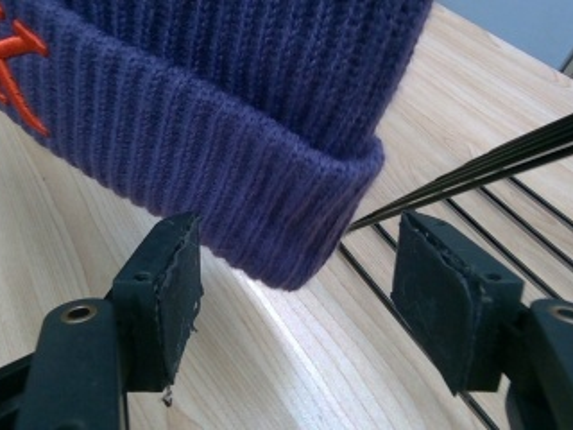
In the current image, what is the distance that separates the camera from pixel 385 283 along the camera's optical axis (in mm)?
246

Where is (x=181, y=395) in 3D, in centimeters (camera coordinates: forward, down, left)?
(19.8, 9.3, 5.4)

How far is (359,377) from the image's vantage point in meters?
0.212

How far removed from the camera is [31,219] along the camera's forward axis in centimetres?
25.2

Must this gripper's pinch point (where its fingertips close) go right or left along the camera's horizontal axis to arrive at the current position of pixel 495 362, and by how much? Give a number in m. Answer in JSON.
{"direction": "right", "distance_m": 0.032}

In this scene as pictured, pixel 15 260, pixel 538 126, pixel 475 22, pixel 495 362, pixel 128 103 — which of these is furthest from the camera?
pixel 475 22

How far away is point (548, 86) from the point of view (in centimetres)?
39.4

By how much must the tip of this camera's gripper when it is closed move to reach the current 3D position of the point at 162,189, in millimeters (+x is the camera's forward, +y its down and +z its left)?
(29, -16, 49)

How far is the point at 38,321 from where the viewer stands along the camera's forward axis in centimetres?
21.2

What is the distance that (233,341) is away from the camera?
0.217 metres

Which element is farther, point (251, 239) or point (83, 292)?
point (83, 292)

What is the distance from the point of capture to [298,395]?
0.667ft

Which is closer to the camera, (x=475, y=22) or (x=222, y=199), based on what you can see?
(x=222, y=199)

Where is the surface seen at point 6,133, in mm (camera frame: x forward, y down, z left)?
(297, -65, 224)

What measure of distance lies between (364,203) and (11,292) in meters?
0.235

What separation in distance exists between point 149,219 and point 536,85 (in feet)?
1.270

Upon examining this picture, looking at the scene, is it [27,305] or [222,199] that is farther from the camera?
[27,305]

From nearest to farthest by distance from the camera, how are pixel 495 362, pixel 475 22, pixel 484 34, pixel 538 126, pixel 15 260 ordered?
pixel 495 362 < pixel 15 260 < pixel 538 126 < pixel 484 34 < pixel 475 22

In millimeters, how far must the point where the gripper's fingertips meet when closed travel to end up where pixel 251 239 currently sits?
33

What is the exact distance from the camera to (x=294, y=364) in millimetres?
212

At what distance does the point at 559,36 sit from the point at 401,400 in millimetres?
1389

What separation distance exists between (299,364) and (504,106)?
0.307 meters

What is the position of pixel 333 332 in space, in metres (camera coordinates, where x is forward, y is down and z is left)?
(0.225, 0.067, -0.027)

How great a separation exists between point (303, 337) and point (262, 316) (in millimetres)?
27

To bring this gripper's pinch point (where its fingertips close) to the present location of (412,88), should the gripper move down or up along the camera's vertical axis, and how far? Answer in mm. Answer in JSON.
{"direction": "up", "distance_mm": 126}

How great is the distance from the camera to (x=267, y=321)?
0.226m

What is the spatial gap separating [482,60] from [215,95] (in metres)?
0.392
